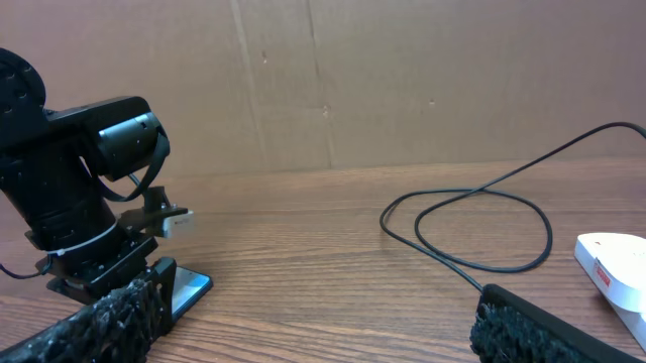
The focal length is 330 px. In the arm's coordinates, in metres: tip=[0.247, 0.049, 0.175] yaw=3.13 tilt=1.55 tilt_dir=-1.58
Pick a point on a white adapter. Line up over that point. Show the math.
White adapter: at (624, 286)
Where the gripper would land: below the picture
Offset right in the picture ≈ 0.211 m
Offset up in the picture ≈ 0.119 m
Picture right, in the arm's axes = (cos(yaw), sin(yaw)) = (cos(3.13), sin(3.13)) = (-1.000, 0.012)
Picture up, in the arm's axes = (-sin(yaw), cos(yaw)) = (-0.012, -1.000)
Move = offset right * picture right + offset up * picture up = 0.211 * (-1.000, 0.012) + 0.119 * (-0.012, -1.000) = (-0.212, -0.116) m
Goal = tip + move = (0.247, 0.049) + (-0.212, -0.116) = (0.035, -0.067) m
Distance to move = sqrt((-0.212)^2 + (-0.116)^2) = 0.242 m
Lined up to begin with (within 0.02 m)? 0.242 >= 0.02, so no
